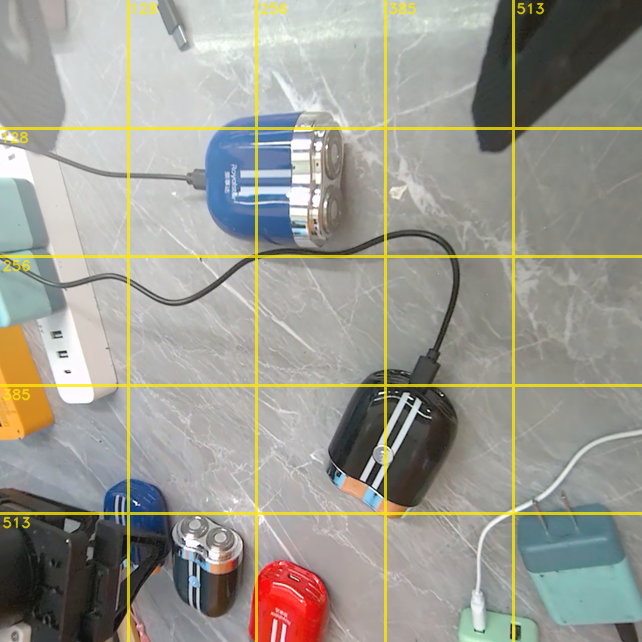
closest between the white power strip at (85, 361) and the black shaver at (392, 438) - The black shaver
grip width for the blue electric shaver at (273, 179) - 6.9 cm
